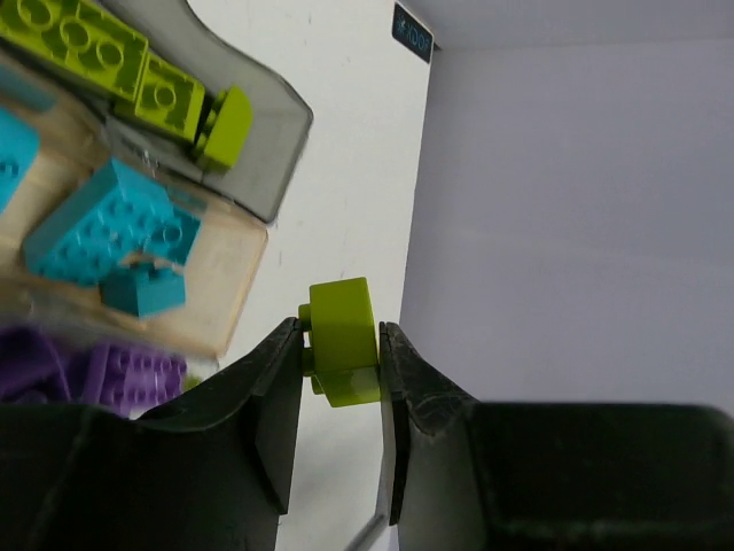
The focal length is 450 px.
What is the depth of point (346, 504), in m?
0.61
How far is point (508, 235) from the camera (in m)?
0.61
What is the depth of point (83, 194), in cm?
20.5
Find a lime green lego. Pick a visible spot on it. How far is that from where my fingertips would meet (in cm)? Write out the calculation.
Where the fingertips would meet: at (342, 330), depth ≈ 14.9 cm
Lime green lego: at (340, 361), depth ≈ 13.4 cm
Forward = object depth − fingertip depth = 13.4 − 14.9 = -1.5 cm
Right of the fingertips ≈ 0.0 cm
Down from the fingertips ≈ 0.7 cm
Distance = √(forward² + right² + down²) = √((-1.5)² + 0.0² + 0.7²) = 1.7 cm
